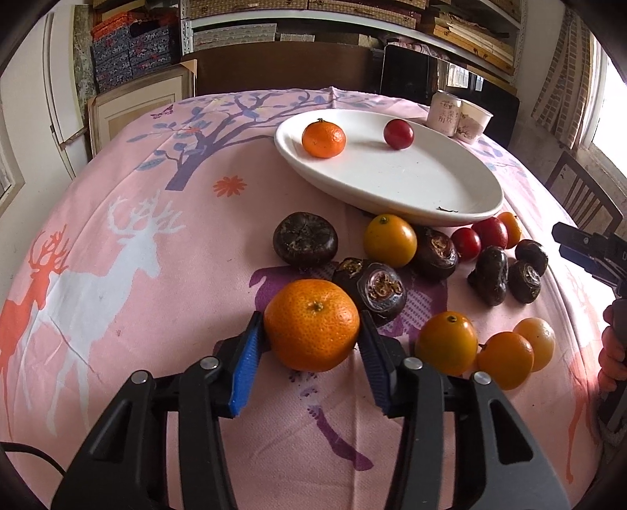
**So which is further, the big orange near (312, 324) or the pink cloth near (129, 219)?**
The pink cloth.

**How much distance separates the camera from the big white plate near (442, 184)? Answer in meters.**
About 0.235 m from the camera.

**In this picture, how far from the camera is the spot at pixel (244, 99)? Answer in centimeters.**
It's 41.2 cm away.

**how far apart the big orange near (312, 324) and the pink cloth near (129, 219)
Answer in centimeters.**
Roughly 19.9 cm in a straight line.

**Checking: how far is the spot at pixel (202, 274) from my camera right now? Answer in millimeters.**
152 mm or so.

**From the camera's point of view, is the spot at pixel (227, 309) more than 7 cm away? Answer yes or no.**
Yes.

